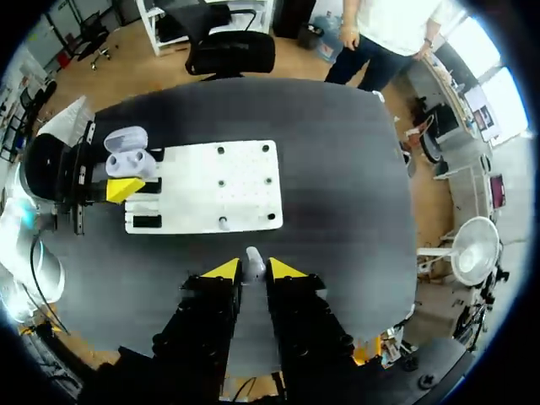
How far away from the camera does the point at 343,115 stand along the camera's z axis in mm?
363

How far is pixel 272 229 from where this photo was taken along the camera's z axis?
304 mm

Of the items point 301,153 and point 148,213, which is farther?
point 301,153

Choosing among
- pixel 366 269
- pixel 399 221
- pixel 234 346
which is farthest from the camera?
pixel 399 221

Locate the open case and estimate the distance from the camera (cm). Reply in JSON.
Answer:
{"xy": [129, 152], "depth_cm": 12.7}

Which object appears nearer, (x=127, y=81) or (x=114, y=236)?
(x=114, y=236)

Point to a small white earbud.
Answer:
(254,262)

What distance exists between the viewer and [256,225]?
296 mm

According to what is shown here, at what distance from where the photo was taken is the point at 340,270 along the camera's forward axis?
30.3 cm

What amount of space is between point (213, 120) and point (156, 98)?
175 millimetres

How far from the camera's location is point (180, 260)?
28.0 centimetres

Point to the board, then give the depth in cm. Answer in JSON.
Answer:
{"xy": [212, 180], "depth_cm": 30.1}

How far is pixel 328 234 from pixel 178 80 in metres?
1.612

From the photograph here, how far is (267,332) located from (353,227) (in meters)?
0.268

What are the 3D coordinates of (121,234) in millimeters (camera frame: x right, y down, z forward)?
(-279, 77, 273)

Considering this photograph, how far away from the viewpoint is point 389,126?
0.381m

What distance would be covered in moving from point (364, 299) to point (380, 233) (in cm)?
15.4

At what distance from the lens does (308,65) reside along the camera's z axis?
4.360ft

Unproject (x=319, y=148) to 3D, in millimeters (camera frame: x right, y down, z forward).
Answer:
(120, -99, 340)

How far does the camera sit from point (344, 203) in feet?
1.069
